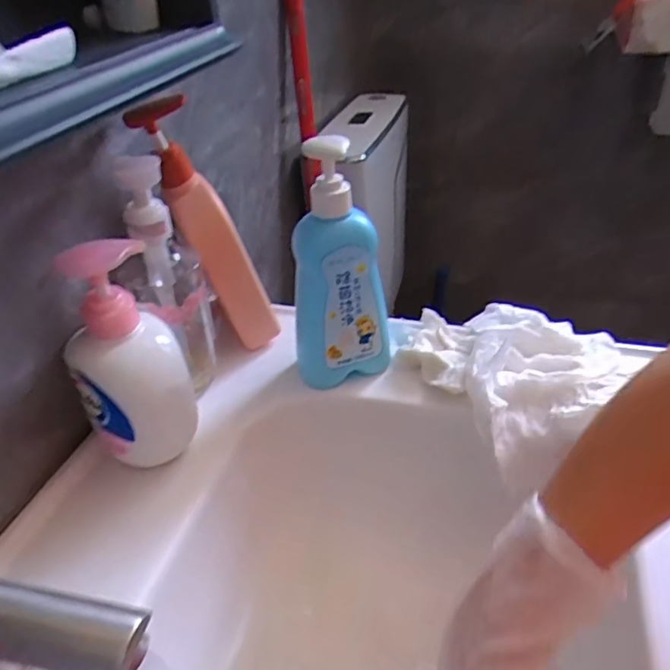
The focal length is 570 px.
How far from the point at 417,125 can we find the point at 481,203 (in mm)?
252

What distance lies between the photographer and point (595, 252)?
1.369 m

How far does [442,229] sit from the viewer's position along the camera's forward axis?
1.381 meters

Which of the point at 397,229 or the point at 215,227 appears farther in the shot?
the point at 397,229

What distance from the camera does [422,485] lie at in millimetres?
458

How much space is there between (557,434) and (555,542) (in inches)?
6.36

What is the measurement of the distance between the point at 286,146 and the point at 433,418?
0.486m

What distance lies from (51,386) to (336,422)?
22.6cm

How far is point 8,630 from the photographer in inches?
9.27

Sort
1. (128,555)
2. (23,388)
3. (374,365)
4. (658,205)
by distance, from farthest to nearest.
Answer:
(658,205)
(374,365)
(128,555)
(23,388)

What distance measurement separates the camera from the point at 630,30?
880 millimetres

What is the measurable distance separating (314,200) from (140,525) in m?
0.292

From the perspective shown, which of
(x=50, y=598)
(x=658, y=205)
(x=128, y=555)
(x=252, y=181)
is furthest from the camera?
(x=658, y=205)

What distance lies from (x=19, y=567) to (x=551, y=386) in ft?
1.391

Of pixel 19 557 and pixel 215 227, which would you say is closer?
pixel 19 557

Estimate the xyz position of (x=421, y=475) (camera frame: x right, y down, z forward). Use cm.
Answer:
(7.0, 11.5, 46.0)

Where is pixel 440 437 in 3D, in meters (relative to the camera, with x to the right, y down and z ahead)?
(0.087, 0.085, 0.470)

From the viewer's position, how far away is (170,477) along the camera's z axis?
464 mm

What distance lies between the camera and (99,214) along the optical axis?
0.457 meters

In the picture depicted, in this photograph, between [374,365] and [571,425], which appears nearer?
[571,425]

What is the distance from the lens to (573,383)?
0.447 metres

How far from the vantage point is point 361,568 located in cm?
46.3

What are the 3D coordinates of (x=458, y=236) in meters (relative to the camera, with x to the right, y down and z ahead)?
(0.306, -0.244, 1.401)
